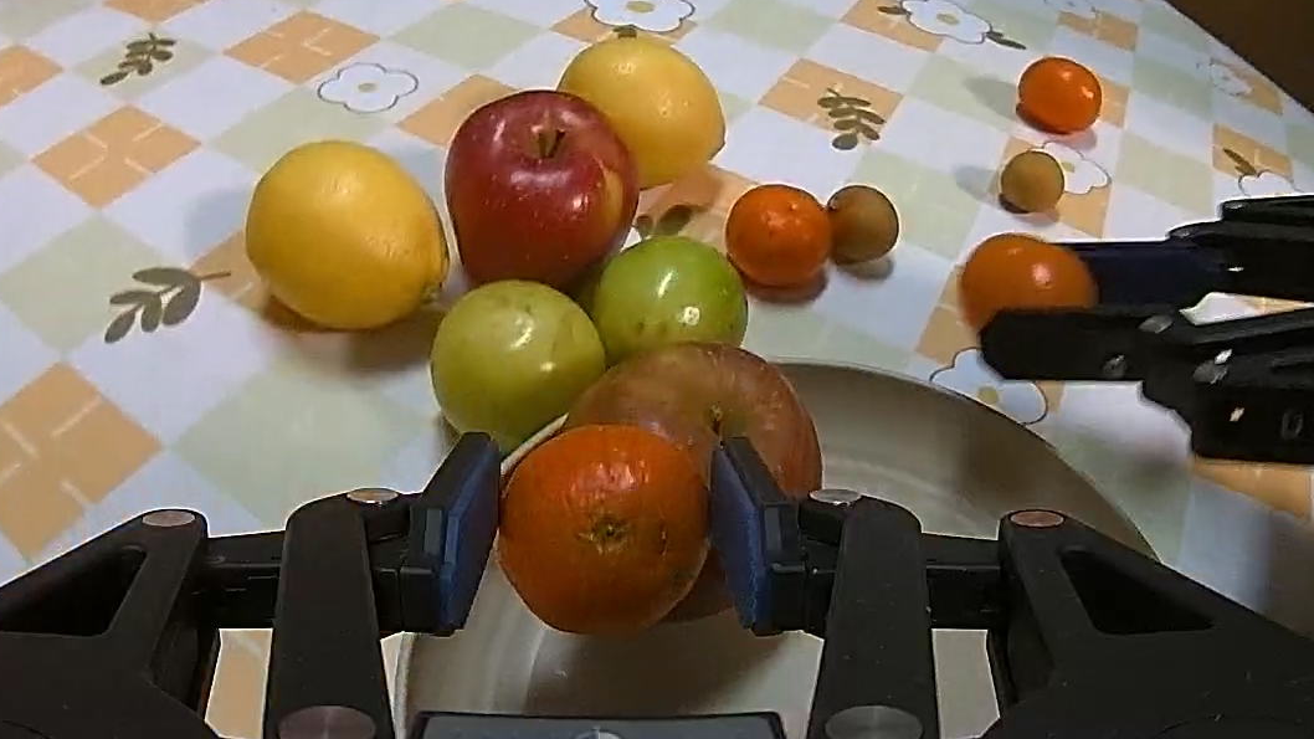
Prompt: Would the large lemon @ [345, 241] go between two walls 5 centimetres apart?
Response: No.

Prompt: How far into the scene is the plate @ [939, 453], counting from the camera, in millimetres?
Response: Around 250 millimetres.

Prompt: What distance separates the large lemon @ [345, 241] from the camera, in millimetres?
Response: Around 259 millimetres.

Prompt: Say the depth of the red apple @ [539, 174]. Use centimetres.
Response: Around 27 centimetres.

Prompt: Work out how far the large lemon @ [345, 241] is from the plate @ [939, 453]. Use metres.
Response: Around 0.18 metres.

